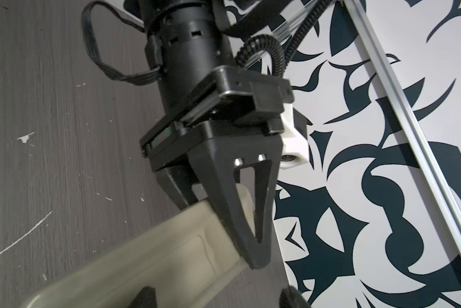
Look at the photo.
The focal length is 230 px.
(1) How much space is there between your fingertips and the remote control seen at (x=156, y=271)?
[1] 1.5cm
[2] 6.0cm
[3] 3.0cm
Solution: 3
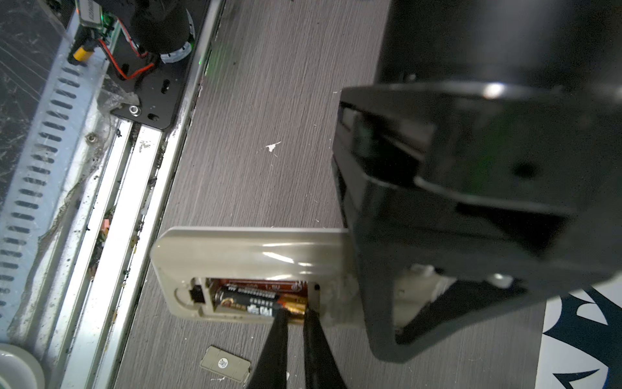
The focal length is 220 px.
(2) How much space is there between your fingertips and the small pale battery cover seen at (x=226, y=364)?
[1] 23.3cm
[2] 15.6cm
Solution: 1
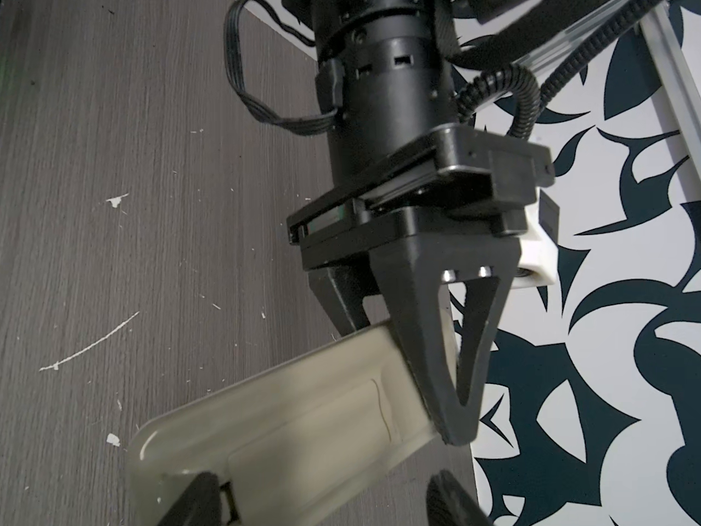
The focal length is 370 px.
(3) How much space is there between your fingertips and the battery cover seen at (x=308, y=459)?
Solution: 1.8cm
